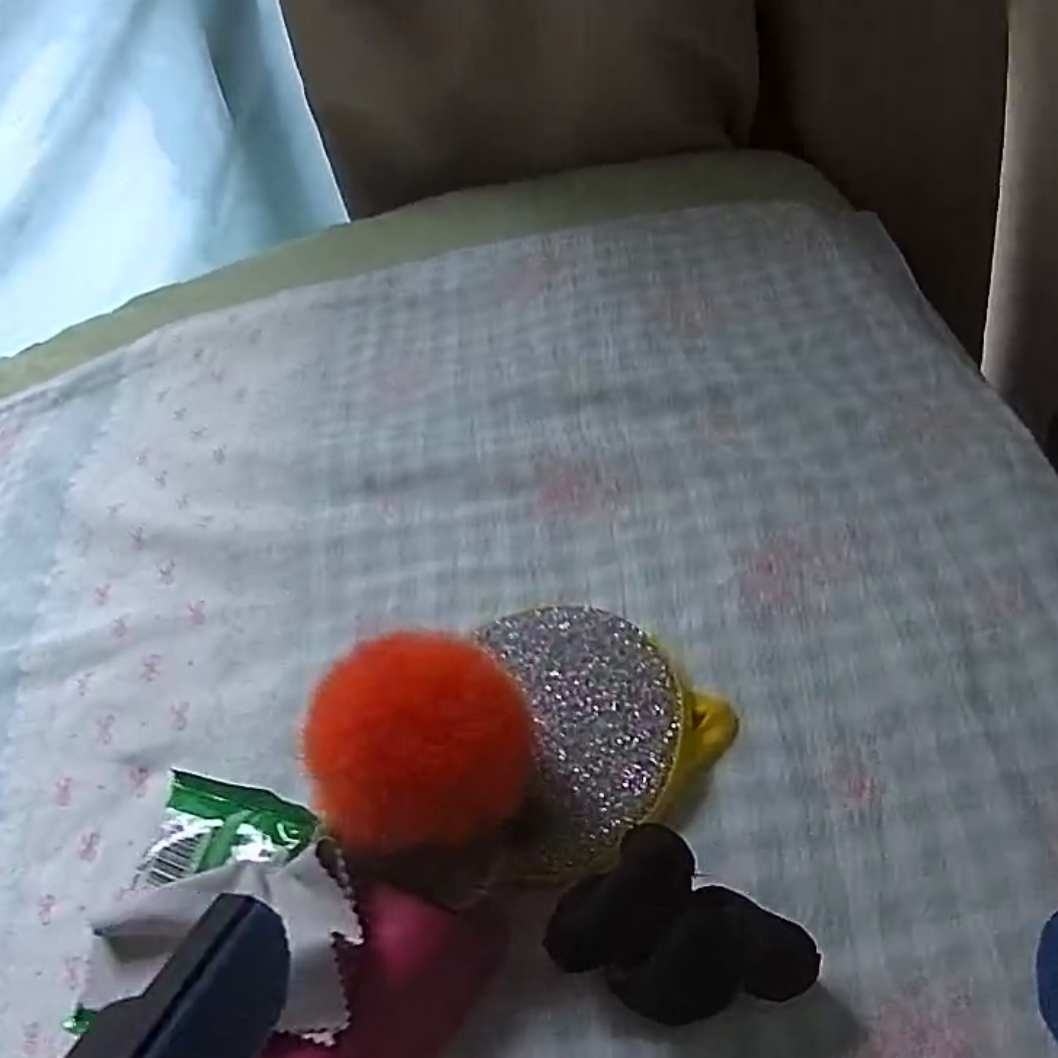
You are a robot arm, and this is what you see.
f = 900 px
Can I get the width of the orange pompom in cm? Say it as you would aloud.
seven centimetres
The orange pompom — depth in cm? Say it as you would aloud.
twenty-five centimetres
